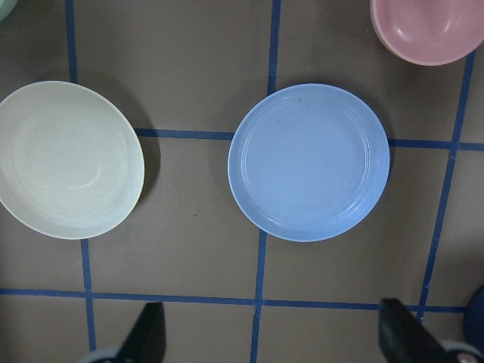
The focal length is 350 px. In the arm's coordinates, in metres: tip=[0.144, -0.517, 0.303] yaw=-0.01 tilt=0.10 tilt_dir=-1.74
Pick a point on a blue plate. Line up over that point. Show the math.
Blue plate: at (309, 162)
Spot straight below the gripper: (257, 181)
Error right in the image: about 0.068 m
Error up in the image: about 0.023 m
Image right, in the arm's axes = (cos(yaw), sin(yaw)) = (cos(-0.01), sin(-0.01)) = (1.000, -0.010)
Image up, in the arm's axes = (-sin(yaw), cos(yaw)) = (0.010, 1.000)
Move = error right * image right + error up * image up = 0.068 * (1.000, -0.010) + 0.023 * (0.010, 1.000) = (0.068, 0.022) m
Target = tip + move = (0.144, -0.517) + (0.068, 0.022) = (0.212, -0.495) m
Distance to move = sqrt(0.068^2 + 0.022^2) = 0.071 m
Lined up before moving (within 0.02 m)? 0.071 >= 0.02, so no
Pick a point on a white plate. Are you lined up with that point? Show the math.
White plate: at (64, 159)
Spot straight below the gripper: (257, 181)
Error right in the image: about -0.249 m
Error up in the image: about 0.033 m
Image right, in the arm's axes = (cos(yaw), sin(yaw)) = (cos(-0.01), sin(-0.01)) = (1.000, -0.010)
Image up, in the arm's axes = (-sin(yaw), cos(yaw)) = (0.010, 1.000)
Move = error right * image right + error up * image up = -0.249 * (1.000, -0.010) + 0.033 * (0.010, 1.000) = (-0.249, 0.035) m
Target = tip + move = (0.144, -0.517) + (-0.249, 0.035) = (-0.105, -0.482) m
Distance to move = sqrt((-0.249)^2 + 0.035^2) = 0.251 m
Lined up (within 0.02 m)? 0.251 >= 0.02, so no
